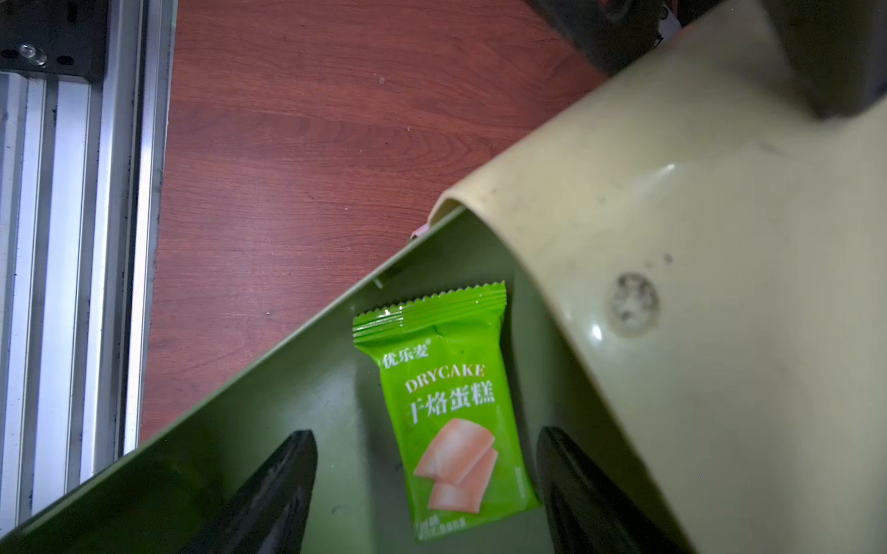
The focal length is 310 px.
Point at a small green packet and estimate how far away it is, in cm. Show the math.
Pixel: (429, 339)
Endpoints: (425, 297), (482, 523)
Apparent size = √((482 - 425)² + (523 - 297)²) = 233 px
Physical size ≈ 7.6 cm
Distance = focal length · physical size / apparent size = 310 · 7.6 / 233 = 10.1 cm
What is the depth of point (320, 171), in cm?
26.1
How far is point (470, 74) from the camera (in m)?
0.280
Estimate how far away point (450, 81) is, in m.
0.277
